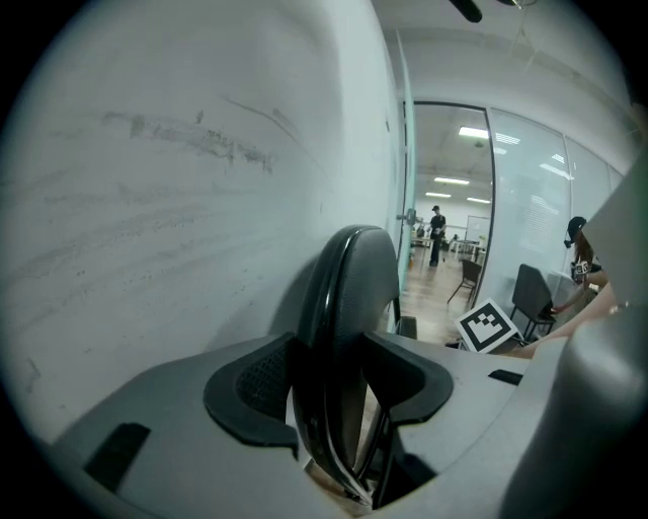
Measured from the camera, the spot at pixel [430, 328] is 1320 mm away.
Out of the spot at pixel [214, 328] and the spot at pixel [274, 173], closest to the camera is the spot at pixel [214, 328].
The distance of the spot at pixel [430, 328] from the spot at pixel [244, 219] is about 1823 mm.
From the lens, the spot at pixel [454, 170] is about 3706 mm away.
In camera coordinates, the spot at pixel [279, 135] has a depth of 94 mm.
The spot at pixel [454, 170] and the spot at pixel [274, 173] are 6141 mm apart.
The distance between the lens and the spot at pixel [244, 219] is 86 mm.
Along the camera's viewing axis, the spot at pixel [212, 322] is 73 mm out.
